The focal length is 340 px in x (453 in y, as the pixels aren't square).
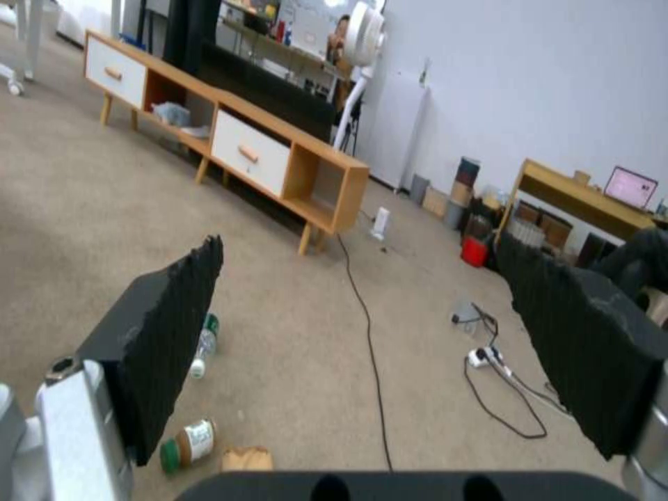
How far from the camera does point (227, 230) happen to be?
1.523 m

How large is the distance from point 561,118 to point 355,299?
11.738 ft

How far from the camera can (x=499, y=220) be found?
129.70 inches

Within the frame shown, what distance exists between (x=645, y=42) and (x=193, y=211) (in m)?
4.469

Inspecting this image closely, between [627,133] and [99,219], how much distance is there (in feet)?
15.369

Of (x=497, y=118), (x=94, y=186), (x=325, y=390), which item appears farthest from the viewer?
(x=497, y=118)

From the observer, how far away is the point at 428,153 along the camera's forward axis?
14.092 ft

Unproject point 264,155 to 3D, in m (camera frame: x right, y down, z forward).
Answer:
(-0.343, -0.352, 1.626)

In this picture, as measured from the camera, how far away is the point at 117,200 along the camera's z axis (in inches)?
52.89

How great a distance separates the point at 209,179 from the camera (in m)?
1.967

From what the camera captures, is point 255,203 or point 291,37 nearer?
point 255,203

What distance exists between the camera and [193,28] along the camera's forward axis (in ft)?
7.852

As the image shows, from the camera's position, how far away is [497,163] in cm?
403.8

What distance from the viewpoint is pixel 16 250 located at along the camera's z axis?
2.984ft

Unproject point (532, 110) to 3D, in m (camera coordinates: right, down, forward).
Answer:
(2.250, -1.217, 3.836)

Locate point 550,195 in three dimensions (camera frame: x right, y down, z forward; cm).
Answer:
(201.9, -40.4, 316.5)

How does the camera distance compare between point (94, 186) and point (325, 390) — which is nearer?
point (325, 390)

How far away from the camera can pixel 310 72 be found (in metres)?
3.160

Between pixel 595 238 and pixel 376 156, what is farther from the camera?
pixel 376 156

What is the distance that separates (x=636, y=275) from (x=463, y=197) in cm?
173.3

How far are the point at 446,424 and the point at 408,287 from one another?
2.730 feet

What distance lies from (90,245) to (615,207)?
3.581 m

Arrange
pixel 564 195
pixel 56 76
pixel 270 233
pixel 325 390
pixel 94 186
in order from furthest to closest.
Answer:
pixel 564 195 → pixel 56 76 → pixel 270 233 → pixel 94 186 → pixel 325 390
